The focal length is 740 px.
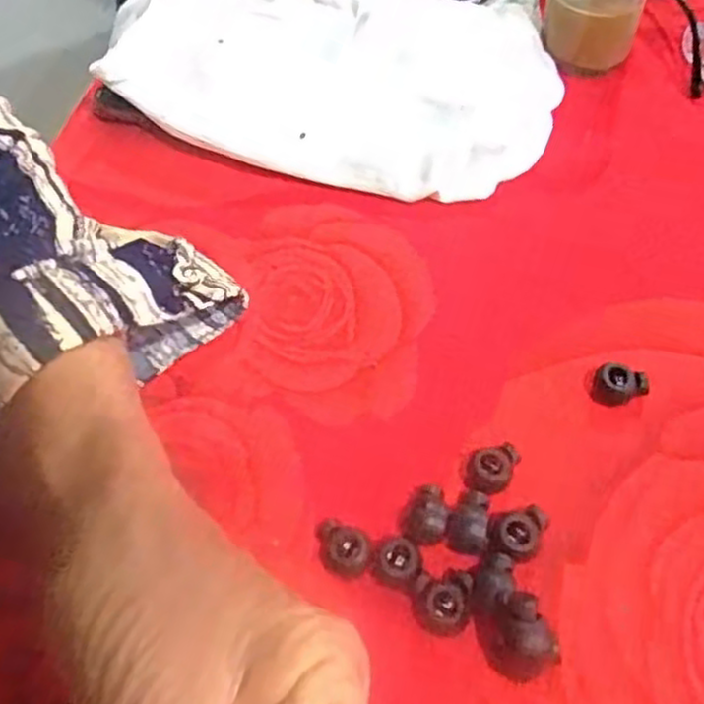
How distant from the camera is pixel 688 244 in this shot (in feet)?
1.02

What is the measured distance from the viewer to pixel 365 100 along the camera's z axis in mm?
337

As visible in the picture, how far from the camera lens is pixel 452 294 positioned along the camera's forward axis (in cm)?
30.8

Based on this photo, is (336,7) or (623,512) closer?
(623,512)

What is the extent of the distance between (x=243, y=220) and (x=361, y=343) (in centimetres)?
8.7

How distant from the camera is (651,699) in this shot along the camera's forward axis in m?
0.23

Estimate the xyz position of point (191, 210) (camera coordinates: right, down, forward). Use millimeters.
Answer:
(-74, -68, 342)

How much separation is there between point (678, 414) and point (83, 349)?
0.21 metres

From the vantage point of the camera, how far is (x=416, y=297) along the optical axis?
31.1 centimetres

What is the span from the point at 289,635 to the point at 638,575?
12.1 cm

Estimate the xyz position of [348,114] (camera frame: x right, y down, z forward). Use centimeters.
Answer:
(-0.2, -11.3, 33.6)

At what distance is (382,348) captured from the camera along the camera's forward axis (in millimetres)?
299

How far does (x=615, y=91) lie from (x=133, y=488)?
0.31m

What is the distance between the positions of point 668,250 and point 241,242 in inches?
7.39

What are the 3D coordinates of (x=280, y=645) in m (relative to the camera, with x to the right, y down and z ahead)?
(-0.017, 0.069, 0.192)

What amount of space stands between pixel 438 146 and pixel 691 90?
15.3 cm

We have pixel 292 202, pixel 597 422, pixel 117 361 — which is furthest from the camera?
pixel 292 202

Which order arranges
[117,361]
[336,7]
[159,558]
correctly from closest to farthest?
[159,558]
[117,361]
[336,7]

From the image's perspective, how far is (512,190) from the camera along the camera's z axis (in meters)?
0.33

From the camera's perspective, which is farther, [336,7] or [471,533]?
[336,7]

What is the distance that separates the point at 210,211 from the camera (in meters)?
0.34

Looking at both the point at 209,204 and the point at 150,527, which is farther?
the point at 209,204

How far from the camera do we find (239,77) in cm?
35.8
